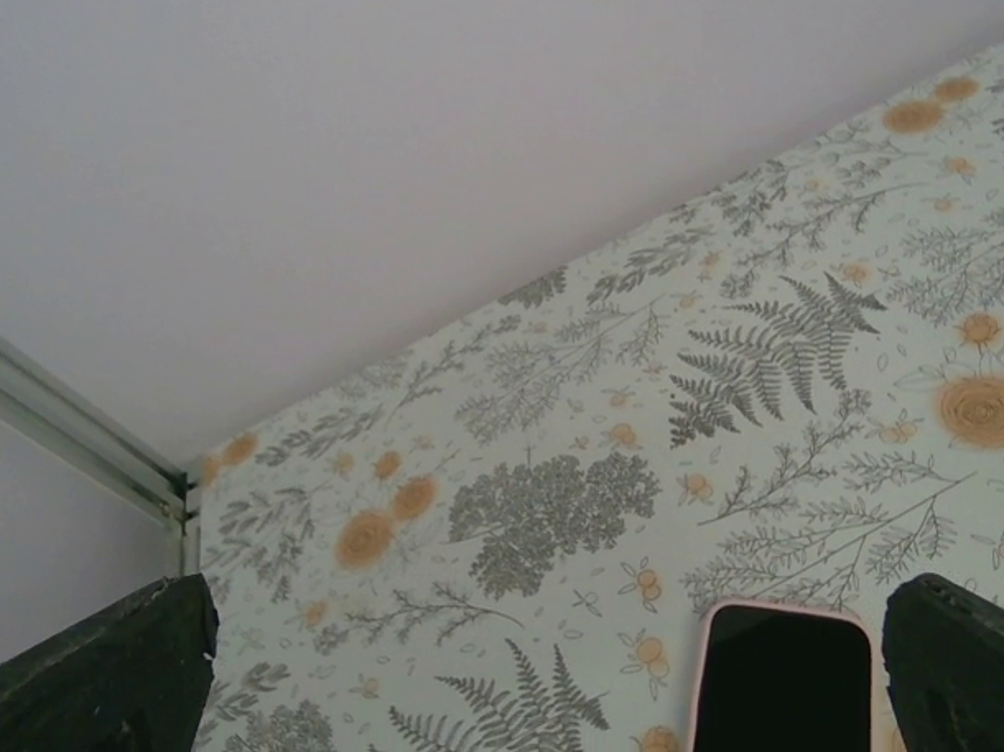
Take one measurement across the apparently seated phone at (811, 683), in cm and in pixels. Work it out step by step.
Actual span ≈ 7.3 cm
Opposite edges: (698, 676), (872, 688)
Apparent span = √((872 − 698)² + (688 − 676)²) = 174 px
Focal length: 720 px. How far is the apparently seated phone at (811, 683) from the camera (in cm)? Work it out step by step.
Depth = focal length × actual span / apparent span = 720 × 7.3 / 174 = 30.2 cm
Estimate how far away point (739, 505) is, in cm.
38.1
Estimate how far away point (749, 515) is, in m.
0.376
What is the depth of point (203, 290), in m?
0.488
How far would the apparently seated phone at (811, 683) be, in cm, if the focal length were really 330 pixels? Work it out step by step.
Depth = focal length × actual span / apparent span = 330 × 7.3 / 174 = 13.8 cm
